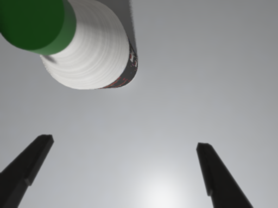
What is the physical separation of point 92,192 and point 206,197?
17.2 cm

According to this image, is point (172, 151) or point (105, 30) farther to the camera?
point (172, 151)

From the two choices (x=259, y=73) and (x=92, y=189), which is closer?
(x=259, y=73)

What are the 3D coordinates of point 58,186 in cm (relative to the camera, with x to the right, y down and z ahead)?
(-12.6, 13.0, 30.7)

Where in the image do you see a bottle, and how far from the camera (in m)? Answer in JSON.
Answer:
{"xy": [88, 47], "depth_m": 0.111}

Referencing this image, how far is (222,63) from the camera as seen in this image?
0.275 m

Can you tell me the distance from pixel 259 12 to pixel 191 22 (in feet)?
0.298

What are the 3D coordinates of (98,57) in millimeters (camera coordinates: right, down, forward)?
(-25, -28, 120)

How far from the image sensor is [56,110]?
296 mm

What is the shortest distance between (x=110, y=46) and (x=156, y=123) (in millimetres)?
181

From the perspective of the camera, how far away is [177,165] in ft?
0.959

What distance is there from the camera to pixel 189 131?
0.287m

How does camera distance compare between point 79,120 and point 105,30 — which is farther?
point 79,120

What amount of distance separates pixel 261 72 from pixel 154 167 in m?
0.204

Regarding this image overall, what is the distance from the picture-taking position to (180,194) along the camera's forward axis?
0.971ft

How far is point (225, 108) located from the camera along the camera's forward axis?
0.921 ft

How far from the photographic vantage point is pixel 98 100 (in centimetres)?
29.1

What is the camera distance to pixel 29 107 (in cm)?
29.8
